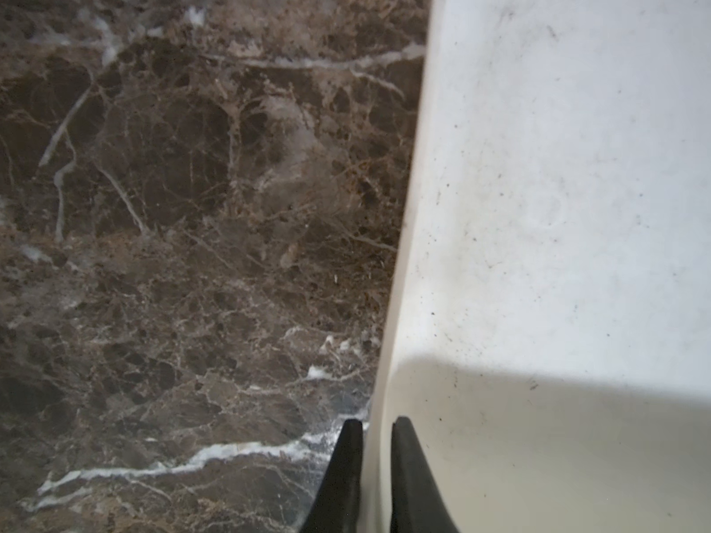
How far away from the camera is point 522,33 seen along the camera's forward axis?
4.76 inches

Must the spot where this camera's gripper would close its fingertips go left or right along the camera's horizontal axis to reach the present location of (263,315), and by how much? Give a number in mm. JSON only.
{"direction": "left", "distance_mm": 50}

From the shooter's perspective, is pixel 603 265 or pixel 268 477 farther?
pixel 268 477

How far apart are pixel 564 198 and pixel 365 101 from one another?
9.6cm

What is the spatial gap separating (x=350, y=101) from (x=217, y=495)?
19.7cm

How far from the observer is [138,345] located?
0.159 meters

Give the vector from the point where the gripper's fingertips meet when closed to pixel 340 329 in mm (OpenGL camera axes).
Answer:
(-13, 22, -52)

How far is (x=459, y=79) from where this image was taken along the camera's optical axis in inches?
4.99

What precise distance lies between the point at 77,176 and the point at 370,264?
146mm

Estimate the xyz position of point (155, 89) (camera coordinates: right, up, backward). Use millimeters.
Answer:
(-92, 77, -145)

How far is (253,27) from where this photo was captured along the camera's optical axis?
0.451 ft

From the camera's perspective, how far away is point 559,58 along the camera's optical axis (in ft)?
0.390

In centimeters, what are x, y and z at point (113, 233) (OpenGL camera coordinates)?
(-11.7, 1.5, -15.4)

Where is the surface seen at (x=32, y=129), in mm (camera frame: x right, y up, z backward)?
(-153, 61, -154)

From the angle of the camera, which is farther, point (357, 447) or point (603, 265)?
point (603, 265)

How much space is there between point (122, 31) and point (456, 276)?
0.185 m

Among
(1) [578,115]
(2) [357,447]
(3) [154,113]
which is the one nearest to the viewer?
(2) [357,447]

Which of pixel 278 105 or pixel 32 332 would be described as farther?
pixel 32 332

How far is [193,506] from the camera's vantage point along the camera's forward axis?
0.540ft

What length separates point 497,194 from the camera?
0.418ft

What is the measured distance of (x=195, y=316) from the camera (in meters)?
0.154

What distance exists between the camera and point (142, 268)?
0.155m

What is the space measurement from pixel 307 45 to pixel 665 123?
0.156 metres

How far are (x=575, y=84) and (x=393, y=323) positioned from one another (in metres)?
0.125

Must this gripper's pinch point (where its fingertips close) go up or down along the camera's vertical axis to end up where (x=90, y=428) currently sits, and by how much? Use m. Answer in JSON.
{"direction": "down", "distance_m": 0.028}

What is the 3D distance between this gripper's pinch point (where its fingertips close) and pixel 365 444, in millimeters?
63

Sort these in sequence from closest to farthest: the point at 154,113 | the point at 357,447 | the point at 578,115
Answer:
the point at 357,447, the point at 578,115, the point at 154,113
